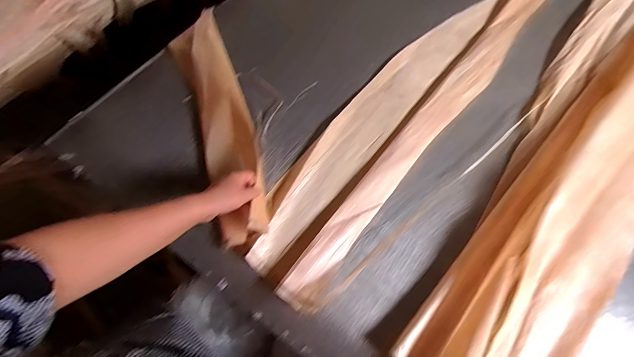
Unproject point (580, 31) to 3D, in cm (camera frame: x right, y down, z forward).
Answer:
(71.0, -39.6, 91.8)

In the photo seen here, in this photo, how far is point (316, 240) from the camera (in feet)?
2.081

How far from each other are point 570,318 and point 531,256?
4.82 inches

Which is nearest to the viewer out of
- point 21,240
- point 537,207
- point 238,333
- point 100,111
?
point 21,240

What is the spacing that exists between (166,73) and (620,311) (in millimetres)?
1076

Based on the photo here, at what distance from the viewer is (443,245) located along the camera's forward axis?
0.658 metres

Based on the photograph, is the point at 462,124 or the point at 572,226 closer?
the point at 572,226

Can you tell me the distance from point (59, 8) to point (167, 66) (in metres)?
0.805

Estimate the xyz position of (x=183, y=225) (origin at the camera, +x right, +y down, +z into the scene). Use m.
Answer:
(-0.185, 0.065, 0.492)

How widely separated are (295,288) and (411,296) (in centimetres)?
20.7

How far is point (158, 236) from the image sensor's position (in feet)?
1.507

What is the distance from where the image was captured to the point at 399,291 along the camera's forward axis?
624 millimetres

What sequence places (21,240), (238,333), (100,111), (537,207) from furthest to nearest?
(100,111) > (238,333) > (537,207) > (21,240)

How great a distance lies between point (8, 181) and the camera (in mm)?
1461

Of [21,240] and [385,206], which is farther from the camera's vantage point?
[385,206]

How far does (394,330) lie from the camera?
23.29 inches

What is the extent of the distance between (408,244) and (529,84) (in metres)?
0.521

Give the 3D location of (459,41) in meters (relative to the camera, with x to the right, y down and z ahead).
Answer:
(0.372, -0.355, 0.898)

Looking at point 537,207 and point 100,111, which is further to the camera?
point 100,111

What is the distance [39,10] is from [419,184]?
4.708 ft

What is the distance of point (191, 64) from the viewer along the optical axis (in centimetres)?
83.3

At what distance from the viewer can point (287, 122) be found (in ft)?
2.514

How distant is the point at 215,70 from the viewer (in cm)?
79.3
